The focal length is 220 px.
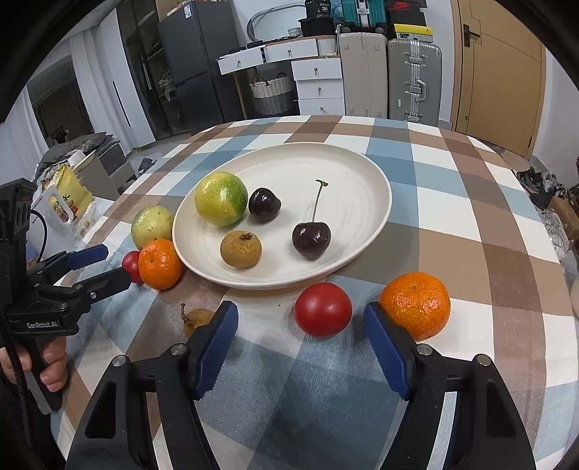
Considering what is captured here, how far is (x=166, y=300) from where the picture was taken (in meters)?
0.158

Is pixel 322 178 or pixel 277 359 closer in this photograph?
pixel 277 359

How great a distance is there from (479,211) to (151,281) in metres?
0.313

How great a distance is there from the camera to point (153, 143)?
7.648 ft

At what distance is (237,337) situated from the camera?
13.3cm

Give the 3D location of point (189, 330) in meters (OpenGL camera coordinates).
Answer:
(-0.067, -0.048, -0.116)

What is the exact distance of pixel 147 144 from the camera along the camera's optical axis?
92.66 inches

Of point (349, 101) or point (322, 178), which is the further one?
point (349, 101)

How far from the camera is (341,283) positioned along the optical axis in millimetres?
149

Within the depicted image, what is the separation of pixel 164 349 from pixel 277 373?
3.48 inches

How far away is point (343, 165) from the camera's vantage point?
0.741 ft

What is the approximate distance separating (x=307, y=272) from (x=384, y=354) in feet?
0.270

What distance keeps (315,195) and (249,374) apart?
164mm

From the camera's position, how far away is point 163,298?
160 millimetres

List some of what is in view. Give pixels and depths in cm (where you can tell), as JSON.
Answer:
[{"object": "white plate", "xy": [362, 174], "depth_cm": 20.7}, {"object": "yellow-green passion fruit", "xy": [221, 199], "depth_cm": 16.6}, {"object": "loose longan", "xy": [195, 320]}, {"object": "checked counter", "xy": [452, 181], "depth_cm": 21.0}]

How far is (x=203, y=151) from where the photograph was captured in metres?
0.370

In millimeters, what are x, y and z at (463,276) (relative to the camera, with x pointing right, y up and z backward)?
(123, -19, -134)

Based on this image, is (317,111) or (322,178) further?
(317,111)
